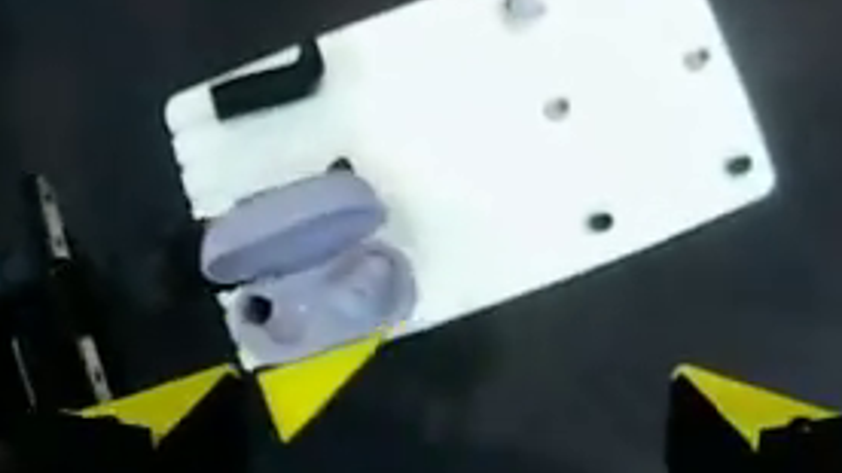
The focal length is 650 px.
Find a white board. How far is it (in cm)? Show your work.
Location: (544, 144)
Endpoints: (417, 5), (521, 295)
Apparent size = sqrt((521 - 417)^2 + (295 - 5)^2) = 308 px
Physical size: about 15.7 cm
Depth = focal length * physical size / apparent size = 650 * 15.7 / 308 = 33.1 cm
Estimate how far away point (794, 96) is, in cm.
32.8
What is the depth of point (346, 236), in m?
0.153
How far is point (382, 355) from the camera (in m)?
0.316
